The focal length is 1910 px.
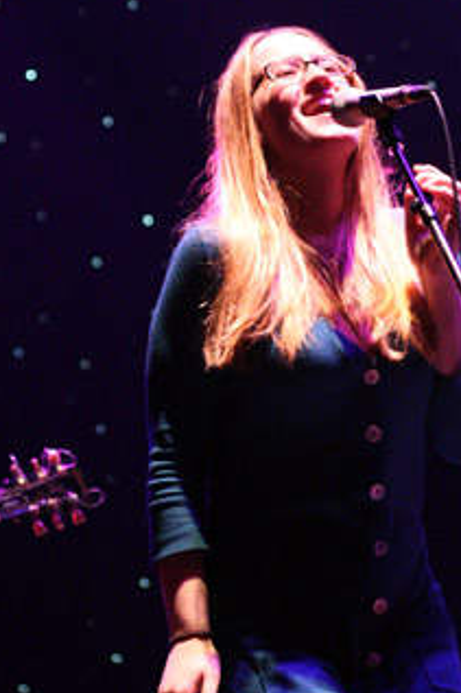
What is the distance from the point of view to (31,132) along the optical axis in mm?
6456

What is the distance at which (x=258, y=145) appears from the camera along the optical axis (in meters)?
3.22

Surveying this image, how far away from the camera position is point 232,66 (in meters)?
3.28

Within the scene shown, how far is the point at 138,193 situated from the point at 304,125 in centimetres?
339

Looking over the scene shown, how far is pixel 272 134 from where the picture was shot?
3.22 m

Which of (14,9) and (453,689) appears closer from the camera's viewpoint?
(453,689)

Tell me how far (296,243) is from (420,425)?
1.17ft

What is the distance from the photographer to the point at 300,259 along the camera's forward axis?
3.08 meters

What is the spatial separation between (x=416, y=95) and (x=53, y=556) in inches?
149

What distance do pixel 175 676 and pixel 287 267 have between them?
2.21 feet

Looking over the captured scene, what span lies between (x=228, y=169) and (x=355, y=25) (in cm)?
376

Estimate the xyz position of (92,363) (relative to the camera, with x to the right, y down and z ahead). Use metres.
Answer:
(-0.46, 0.06, 6.45)

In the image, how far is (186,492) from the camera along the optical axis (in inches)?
117

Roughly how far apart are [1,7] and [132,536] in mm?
1836

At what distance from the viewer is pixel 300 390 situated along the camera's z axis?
296 centimetres

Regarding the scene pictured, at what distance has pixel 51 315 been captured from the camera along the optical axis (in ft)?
21.1

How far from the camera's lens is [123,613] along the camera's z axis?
641 centimetres

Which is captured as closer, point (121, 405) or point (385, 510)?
point (385, 510)

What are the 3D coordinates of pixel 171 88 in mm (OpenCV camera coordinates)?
(-205, -894, 6624)

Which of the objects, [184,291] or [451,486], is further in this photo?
[451,486]

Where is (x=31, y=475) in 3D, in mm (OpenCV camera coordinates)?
(-550, 356, 5379)
